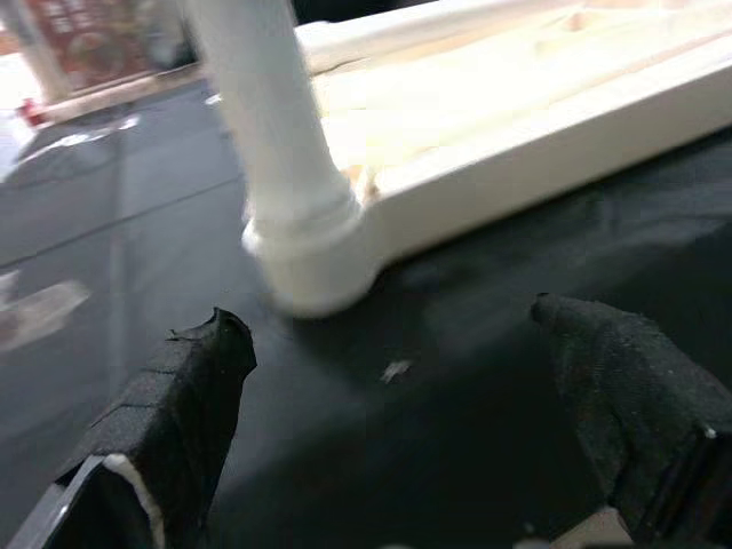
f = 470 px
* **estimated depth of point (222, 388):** 9 centimeters
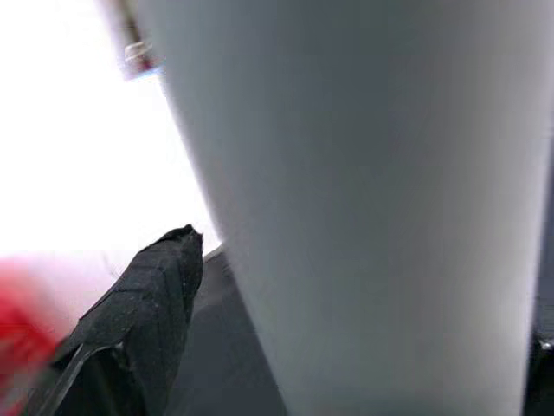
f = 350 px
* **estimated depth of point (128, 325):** 6 centimeters
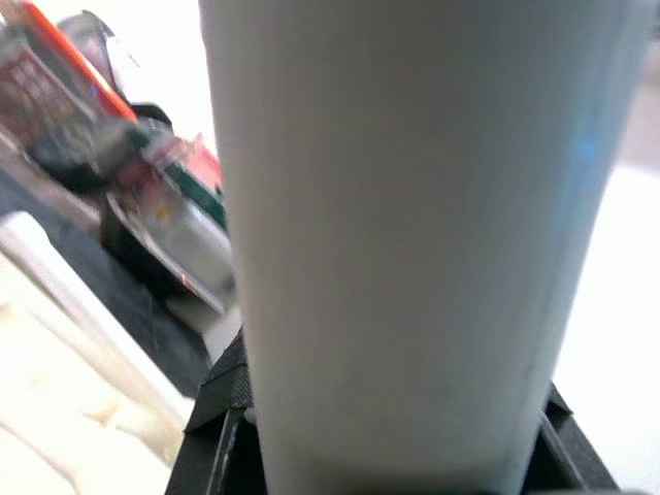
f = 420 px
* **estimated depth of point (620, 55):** 4 centimeters
